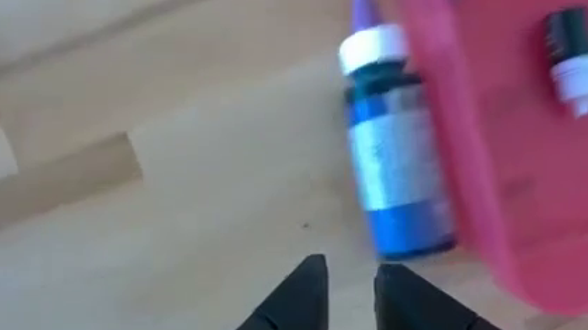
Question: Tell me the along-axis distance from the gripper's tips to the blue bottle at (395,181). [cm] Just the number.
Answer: 8.8

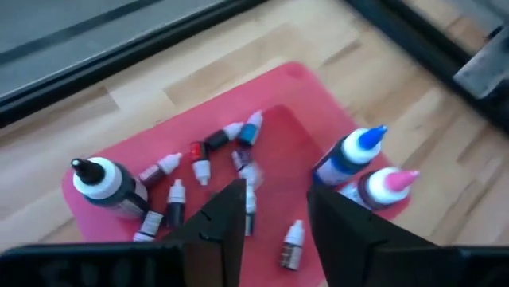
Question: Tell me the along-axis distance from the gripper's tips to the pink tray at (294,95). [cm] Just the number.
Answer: 27.9

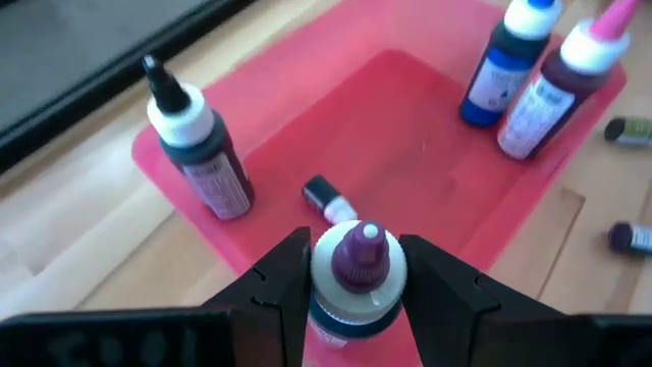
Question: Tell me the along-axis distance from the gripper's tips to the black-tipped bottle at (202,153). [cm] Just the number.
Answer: 6.8

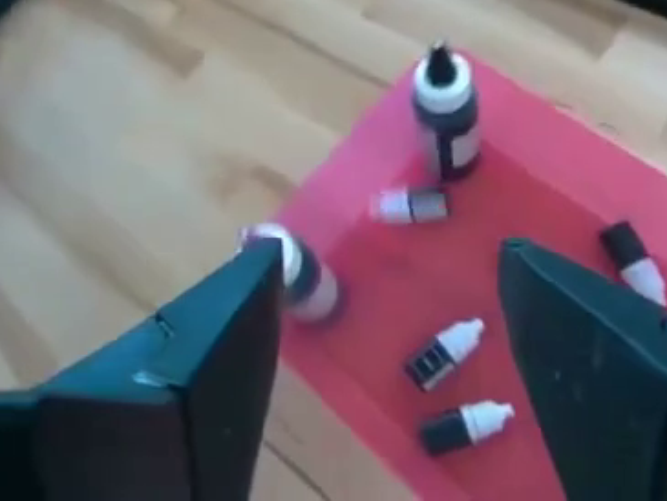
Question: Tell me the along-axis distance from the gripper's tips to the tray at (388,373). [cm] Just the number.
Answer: 17.8

